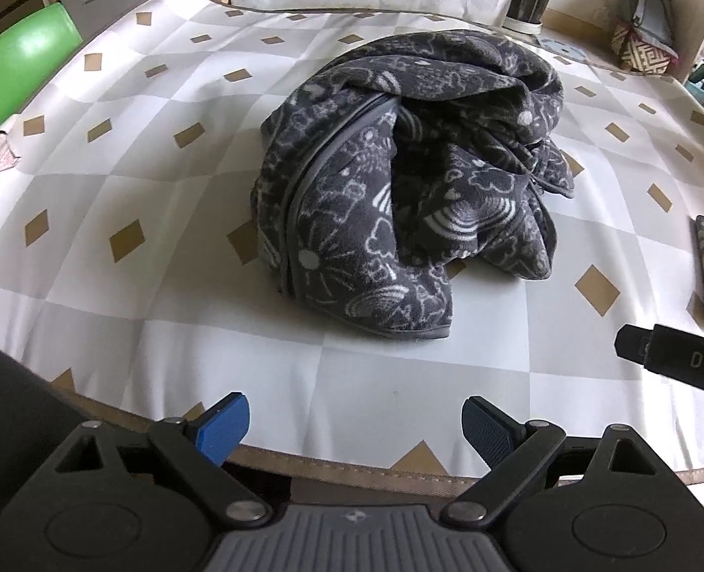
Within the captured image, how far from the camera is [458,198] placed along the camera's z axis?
283 mm

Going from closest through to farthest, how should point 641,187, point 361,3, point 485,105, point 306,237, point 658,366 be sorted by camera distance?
point 658,366 < point 306,237 < point 485,105 < point 641,187 < point 361,3

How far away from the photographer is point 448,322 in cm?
29.2

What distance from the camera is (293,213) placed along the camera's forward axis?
0.246m

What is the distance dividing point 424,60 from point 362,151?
4.16 inches

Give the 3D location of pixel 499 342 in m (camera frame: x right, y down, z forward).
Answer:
(0.123, 0.046, 0.297)

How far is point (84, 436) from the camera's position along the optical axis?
0.247 ft

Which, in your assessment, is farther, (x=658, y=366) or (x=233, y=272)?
(x=233, y=272)

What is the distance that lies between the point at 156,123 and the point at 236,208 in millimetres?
268

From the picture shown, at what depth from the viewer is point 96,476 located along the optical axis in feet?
0.194

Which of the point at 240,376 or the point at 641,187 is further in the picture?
the point at 641,187

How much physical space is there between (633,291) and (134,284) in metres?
0.523

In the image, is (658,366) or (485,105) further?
(485,105)

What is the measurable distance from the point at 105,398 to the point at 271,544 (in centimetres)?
31.7

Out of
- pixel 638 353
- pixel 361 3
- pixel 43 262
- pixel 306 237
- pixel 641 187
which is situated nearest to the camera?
pixel 638 353

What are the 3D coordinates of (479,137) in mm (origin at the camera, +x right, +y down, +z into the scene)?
(114, -137, 311)

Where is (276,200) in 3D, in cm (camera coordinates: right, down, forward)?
(-5.2, -6.0, 25.4)

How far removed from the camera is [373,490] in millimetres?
237

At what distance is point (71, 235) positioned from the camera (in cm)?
37.5

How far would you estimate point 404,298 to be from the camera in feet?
0.872

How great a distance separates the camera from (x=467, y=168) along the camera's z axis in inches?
11.62

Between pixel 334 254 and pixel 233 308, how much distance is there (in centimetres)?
11.7

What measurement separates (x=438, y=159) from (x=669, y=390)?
0.327m
